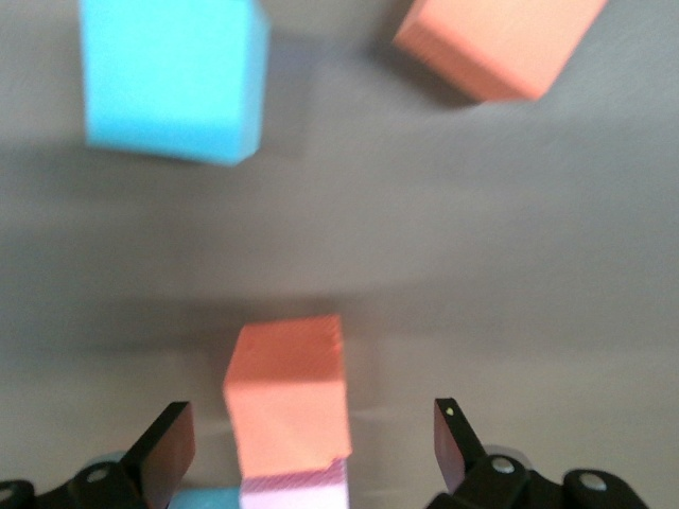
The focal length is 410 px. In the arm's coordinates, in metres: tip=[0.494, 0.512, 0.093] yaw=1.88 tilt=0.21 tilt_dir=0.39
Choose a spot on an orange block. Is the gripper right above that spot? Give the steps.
Orange block: at (288, 393)
Going straight down, the gripper lands at: (319, 304)
Error right in the image ≈ -0.015 m
Error up in the image ≈ -0.018 m
Image right, in the arm's axes = (cos(yaw), sin(yaw)) = (cos(1.88), sin(1.88)) = (-0.304, 0.953)
Image up, in the arm's axes = (-sin(yaw), cos(yaw)) = (-0.953, -0.304)
Move = error right × image right + error up × image up = -0.015 × (-0.304, 0.953) + (-0.018) × (-0.953, -0.304) = (0.022, -0.009) m
Target = tip + move = (0.494, 0.512) + (0.022, -0.009) = (0.516, 0.503) m
Distance to move = √(0.022² + (-0.009)²) = 0.024 m
Lined up (within 0.02 m)? 0.024 ≥ 0.02, so no
